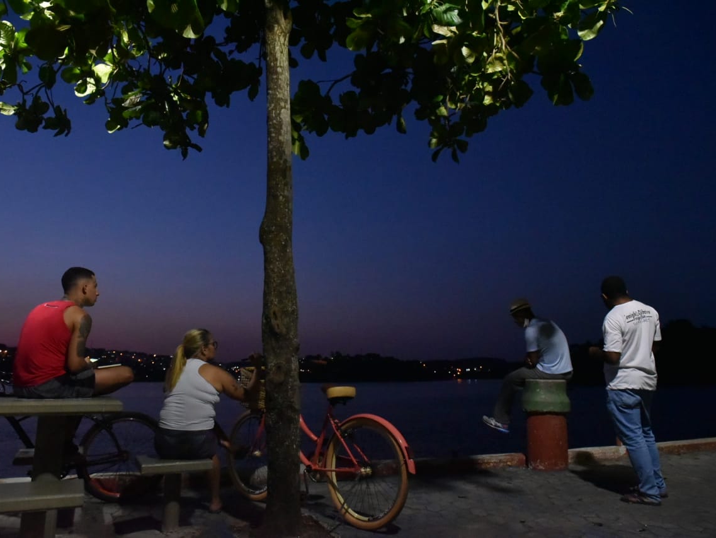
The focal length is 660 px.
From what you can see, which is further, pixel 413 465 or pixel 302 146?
pixel 302 146

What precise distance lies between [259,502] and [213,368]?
5.47ft

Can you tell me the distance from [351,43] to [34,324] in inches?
133

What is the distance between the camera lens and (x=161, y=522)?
5.59m

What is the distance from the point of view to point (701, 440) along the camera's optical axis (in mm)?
9789

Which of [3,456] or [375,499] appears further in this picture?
[3,456]

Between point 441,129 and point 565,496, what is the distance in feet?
13.6

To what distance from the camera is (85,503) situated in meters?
6.12

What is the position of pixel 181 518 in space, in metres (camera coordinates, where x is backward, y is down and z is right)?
(-5.75, 2.17, -1.54)

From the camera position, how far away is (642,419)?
22.0ft

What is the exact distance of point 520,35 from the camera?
568cm

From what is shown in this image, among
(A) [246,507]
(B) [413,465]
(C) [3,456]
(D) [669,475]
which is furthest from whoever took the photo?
(C) [3,456]

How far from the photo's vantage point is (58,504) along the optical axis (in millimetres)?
4381

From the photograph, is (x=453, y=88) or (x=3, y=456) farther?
(x=3, y=456)

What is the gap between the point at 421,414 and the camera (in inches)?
2901

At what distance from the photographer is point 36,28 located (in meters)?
4.95

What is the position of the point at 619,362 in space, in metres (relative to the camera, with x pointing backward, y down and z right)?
(-6.59, 0.93, 2.58)

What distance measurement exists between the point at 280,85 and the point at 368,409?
74785 mm

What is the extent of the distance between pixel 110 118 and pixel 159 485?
390 centimetres

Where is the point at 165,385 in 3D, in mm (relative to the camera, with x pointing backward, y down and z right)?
(-5680, 1000, -1657)

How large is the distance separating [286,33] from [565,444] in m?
5.82

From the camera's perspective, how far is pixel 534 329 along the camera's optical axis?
8045 millimetres

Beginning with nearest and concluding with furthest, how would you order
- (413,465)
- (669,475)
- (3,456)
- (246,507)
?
(413,465)
(246,507)
(669,475)
(3,456)
